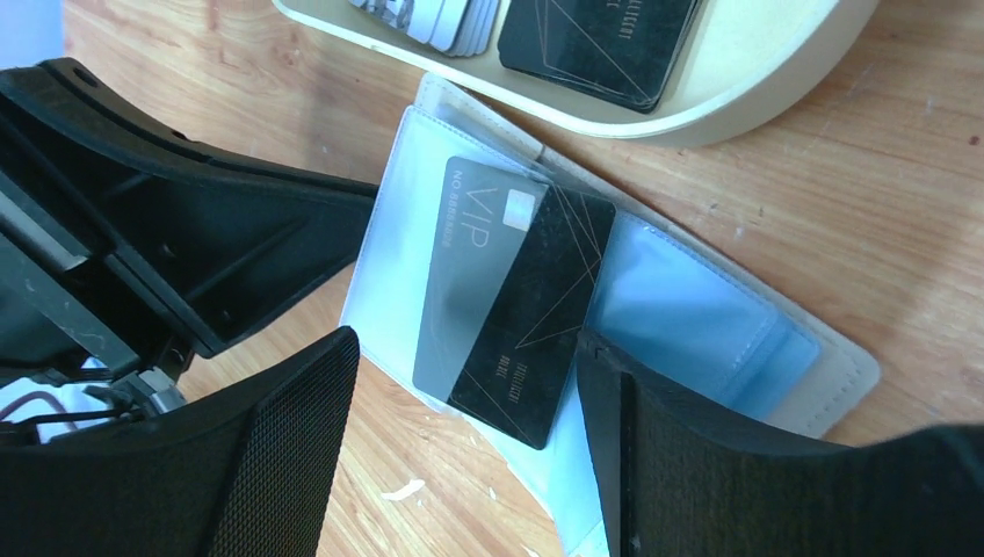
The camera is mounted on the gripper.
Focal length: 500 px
Q1. side-to-side offset of the black card at 521,238 from fingertips
(in millimeters) Reply in plain English.
A1. The lateral move that lines the hand up with the black card at 521,238 is 16 mm to the right.

